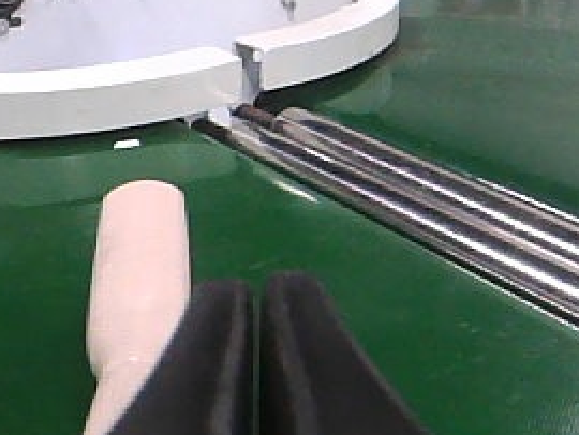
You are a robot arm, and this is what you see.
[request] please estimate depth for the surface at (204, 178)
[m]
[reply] Approximately 0.635 m.
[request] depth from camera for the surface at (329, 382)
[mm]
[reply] 94 mm, roughly.
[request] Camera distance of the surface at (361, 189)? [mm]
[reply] The depth is 628 mm.
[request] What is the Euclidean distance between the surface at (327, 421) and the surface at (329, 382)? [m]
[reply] Roughly 0.007 m.
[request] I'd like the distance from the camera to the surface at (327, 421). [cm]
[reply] I'd estimate 8.7 cm.
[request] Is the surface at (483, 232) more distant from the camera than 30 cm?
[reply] Yes
